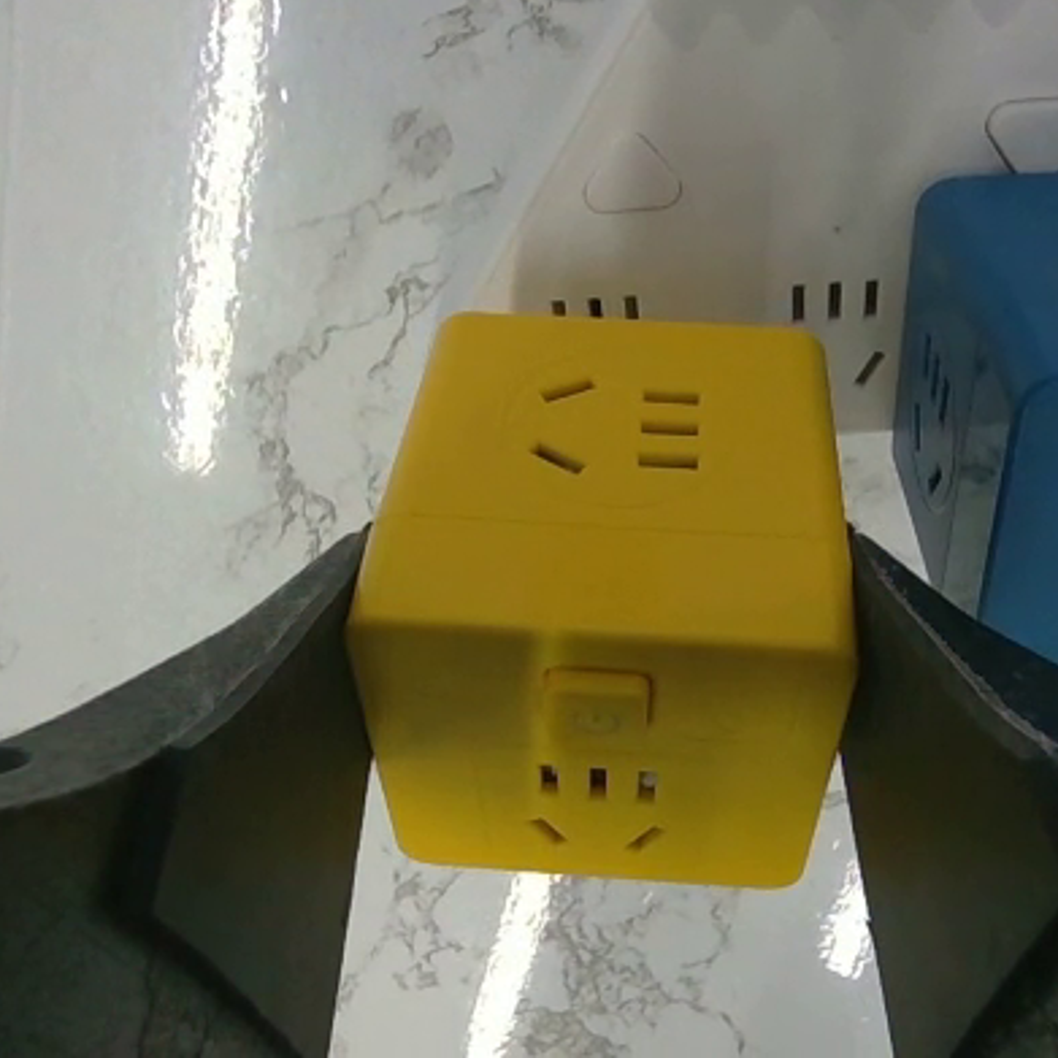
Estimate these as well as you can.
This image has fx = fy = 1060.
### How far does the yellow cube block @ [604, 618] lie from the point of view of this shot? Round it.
12 centimeters

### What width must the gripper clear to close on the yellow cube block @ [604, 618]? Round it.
6 centimeters

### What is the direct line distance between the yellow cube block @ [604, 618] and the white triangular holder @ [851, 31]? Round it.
10 centimeters

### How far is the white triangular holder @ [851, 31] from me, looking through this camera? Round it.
16 centimeters

